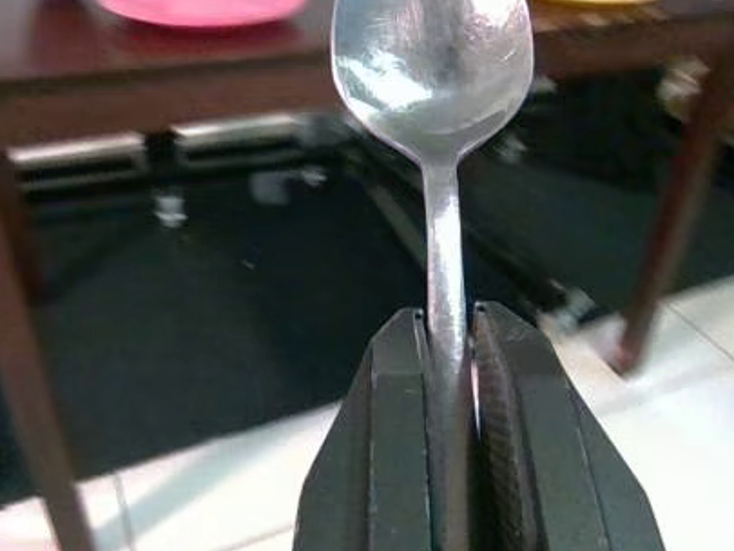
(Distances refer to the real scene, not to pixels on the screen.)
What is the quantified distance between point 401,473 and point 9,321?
28.01 inches

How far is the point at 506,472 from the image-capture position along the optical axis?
0.079m

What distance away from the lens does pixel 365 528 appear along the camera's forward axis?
0.230 ft

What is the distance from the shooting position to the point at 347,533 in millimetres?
71

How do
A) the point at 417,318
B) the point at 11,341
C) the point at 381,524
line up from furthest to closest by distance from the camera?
the point at 11,341
the point at 417,318
the point at 381,524

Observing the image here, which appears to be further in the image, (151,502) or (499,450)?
(151,502)

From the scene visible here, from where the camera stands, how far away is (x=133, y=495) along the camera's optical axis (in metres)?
1.026

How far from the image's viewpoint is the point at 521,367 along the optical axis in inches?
3.34

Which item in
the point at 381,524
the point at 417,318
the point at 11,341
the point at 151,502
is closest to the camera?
the point at 381,524

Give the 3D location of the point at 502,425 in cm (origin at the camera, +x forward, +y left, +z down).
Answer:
(8.3, -1.5, 1.7)

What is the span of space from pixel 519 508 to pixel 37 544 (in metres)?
1.043

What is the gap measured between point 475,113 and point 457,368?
2.01 inches

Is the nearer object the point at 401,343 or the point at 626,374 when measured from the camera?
the point at 401,343

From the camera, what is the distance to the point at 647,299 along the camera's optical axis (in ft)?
3.839

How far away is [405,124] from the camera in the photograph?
0.130 meters

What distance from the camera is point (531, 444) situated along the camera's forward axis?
0.075m

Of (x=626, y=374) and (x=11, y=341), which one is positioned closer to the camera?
(x=11, y=341)

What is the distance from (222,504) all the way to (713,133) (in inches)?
33.47

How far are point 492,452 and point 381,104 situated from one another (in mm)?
69

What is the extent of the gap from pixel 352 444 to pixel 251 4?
0.750 m

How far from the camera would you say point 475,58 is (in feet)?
0.411

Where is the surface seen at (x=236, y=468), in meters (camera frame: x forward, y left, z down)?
(1.069, 0.187, 0.275)

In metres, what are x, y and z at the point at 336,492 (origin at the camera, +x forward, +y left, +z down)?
(0.076, 0.003, 0.022)
